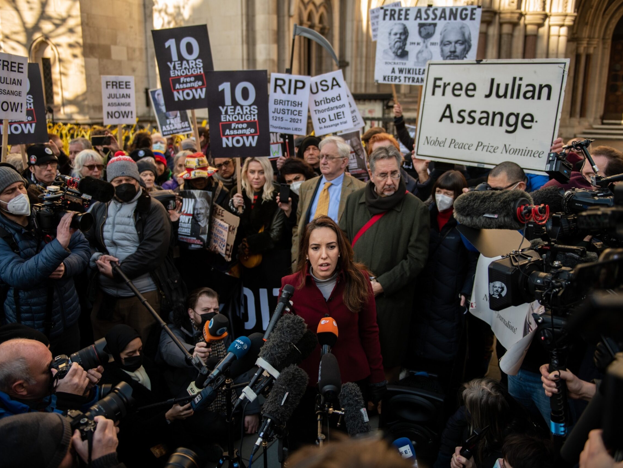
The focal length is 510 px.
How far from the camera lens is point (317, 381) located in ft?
10.2

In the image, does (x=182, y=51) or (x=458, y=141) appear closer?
(x=458, y=141)

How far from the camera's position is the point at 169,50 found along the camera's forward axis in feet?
20.9

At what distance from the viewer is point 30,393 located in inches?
98.7

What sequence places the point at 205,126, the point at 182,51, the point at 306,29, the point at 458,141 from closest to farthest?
the point at 458,141, the point at 182,51, the point at 306,29, the point at 205,126

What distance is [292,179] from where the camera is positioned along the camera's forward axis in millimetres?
5647

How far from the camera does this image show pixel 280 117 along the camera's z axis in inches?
269

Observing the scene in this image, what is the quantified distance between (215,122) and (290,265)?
1.70 meters

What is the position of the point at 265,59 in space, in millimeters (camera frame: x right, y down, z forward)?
(-1178, -4489, 13229)

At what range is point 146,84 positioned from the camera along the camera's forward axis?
1577 centimetres

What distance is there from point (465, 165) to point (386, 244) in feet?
8.51

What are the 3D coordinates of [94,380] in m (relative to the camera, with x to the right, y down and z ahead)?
(-1.22, 0.82, 2.88)

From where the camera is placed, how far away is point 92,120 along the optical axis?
1413cm

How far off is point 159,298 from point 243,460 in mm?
1746

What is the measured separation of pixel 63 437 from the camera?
181cm

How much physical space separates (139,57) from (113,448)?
15462 mm

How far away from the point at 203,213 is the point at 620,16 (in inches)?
777

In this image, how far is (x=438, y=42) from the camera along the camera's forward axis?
7122 millimetres

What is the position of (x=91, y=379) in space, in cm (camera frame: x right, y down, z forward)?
(-123, 81, 288)

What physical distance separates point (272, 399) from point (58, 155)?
6114 mm

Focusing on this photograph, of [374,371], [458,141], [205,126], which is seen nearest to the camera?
[374,371]

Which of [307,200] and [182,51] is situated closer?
[307,200]

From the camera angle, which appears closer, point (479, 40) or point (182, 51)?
point (182, 51)
